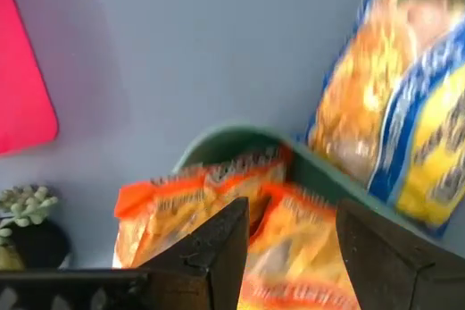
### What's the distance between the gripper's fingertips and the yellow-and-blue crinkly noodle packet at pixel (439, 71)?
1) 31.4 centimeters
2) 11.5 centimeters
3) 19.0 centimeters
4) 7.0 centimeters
2

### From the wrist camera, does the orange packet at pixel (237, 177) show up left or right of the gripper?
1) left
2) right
1

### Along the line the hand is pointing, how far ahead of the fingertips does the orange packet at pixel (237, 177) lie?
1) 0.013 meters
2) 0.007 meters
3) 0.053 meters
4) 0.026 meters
3

